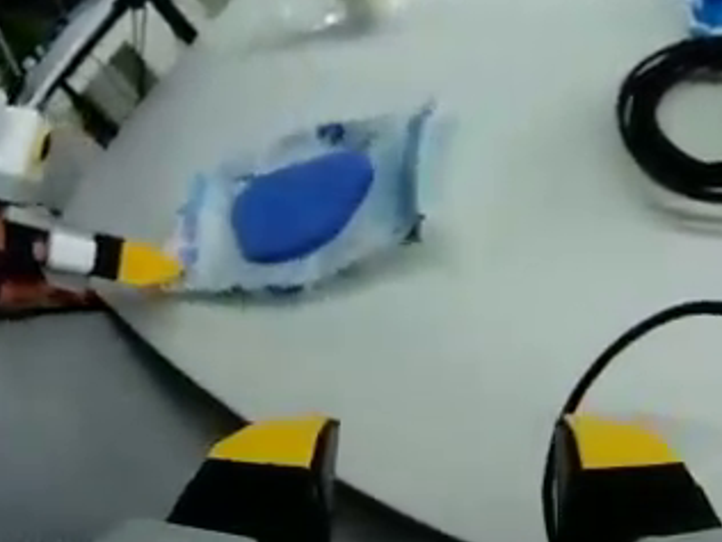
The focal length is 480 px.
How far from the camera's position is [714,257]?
0.547ft

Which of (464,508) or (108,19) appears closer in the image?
(464,508)

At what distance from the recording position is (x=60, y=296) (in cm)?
29.8

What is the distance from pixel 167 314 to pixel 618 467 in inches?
12.64

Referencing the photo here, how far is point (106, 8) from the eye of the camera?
523 millimetres

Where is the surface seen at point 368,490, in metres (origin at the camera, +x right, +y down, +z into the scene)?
(0.001, 0.098, 0.201)

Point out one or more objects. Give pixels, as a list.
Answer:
- coiled black cable (716, 113)

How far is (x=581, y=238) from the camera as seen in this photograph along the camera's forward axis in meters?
0.206

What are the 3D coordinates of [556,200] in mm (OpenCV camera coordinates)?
(96, -34, 223)

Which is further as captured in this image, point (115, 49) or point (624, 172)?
point (115, 49)

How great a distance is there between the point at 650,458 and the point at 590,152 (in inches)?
7.43

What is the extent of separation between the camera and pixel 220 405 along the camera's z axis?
27.5cm

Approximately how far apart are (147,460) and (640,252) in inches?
12.03

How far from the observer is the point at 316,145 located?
32.6 cm

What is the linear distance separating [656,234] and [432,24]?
10.42 inches

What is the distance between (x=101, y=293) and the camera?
0.407 m

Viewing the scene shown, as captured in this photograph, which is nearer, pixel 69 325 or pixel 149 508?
pixel 149 508

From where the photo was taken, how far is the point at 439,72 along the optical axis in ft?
1.047
